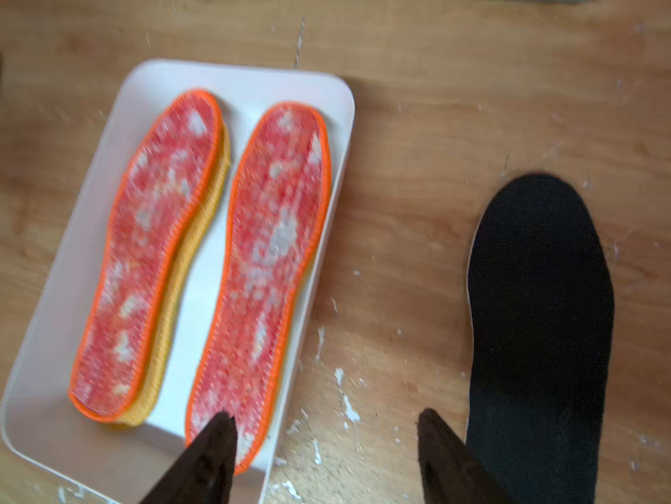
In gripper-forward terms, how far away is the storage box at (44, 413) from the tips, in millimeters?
Approximately 77 millimeters.
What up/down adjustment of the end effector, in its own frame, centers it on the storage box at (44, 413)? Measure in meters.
0.097 meters down.
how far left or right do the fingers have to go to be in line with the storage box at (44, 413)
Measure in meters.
0.199 meters to the left.
